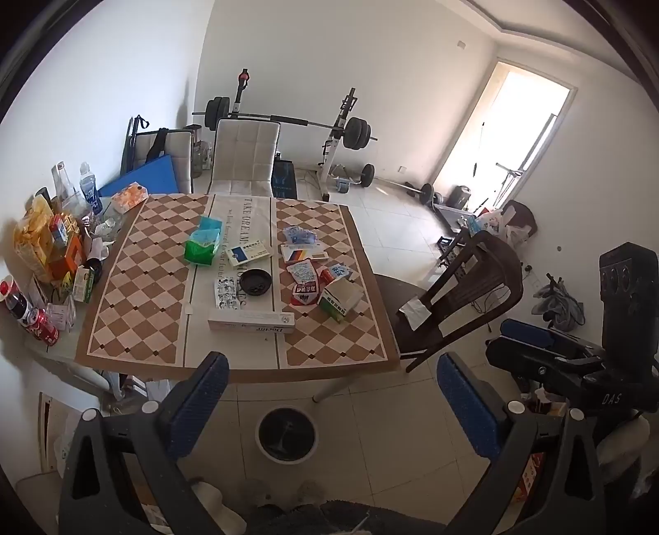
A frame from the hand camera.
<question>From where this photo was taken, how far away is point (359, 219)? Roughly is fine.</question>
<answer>2.41 meters.</answer>
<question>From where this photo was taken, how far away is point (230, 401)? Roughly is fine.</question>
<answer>1.07 meters.</answer>
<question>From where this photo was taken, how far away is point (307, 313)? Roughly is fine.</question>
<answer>0.67 meters.</answer>
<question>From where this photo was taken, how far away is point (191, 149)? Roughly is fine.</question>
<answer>1.08 meters.</answer>
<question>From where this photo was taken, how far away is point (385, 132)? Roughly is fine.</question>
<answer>2.51 meters.</answer>
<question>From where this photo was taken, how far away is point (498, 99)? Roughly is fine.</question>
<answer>2.19 meters.</answer>
